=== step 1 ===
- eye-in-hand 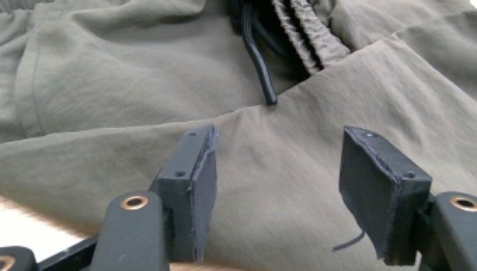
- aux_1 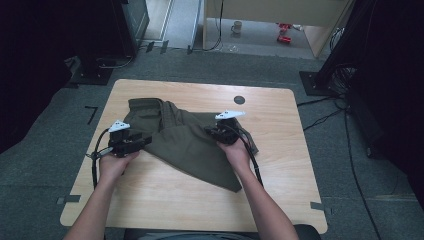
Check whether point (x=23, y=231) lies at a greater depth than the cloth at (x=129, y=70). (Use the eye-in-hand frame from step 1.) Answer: Nope
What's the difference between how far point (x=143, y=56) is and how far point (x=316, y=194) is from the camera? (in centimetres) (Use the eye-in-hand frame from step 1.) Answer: 2.7 cm
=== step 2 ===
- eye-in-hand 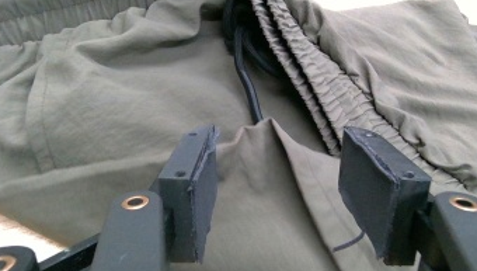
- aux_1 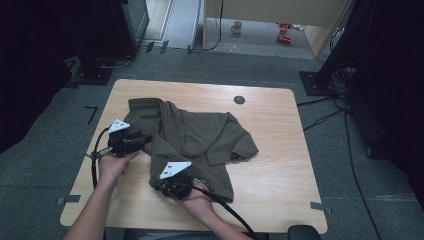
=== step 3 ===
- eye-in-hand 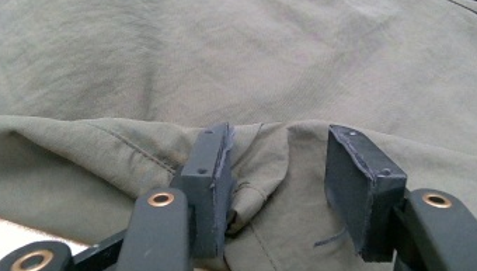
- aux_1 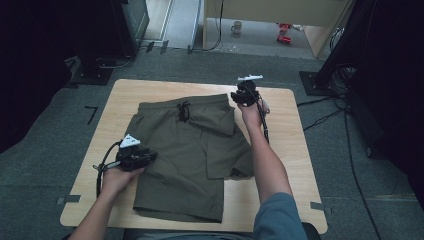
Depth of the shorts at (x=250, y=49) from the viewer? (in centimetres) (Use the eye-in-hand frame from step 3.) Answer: 16.4 cm
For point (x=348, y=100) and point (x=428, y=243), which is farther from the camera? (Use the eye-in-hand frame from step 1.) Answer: Point (x=348, y=100)
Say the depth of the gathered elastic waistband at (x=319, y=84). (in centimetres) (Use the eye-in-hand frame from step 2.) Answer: 18.1 cm
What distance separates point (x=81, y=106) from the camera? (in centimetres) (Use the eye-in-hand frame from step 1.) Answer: 12.5 cm
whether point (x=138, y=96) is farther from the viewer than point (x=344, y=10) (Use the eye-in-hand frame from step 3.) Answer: Nope
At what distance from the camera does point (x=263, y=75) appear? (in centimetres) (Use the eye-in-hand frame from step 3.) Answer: 15.7 cm
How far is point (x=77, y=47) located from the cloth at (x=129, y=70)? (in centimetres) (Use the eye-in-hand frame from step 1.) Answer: 2.6 cm
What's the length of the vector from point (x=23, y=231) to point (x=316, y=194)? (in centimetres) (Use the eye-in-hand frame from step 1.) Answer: 11.9 cm
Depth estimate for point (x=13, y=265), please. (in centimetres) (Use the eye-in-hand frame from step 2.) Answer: 5.5 cm
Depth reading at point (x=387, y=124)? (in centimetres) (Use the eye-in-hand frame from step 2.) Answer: 19.0 cm
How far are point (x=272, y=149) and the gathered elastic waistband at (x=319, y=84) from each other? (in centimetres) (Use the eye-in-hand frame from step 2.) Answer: 5.2 cm
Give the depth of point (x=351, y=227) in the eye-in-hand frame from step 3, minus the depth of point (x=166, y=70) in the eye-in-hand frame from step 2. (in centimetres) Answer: -10.7 cm
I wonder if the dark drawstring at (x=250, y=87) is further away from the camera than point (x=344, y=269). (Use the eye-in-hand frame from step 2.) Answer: Yep
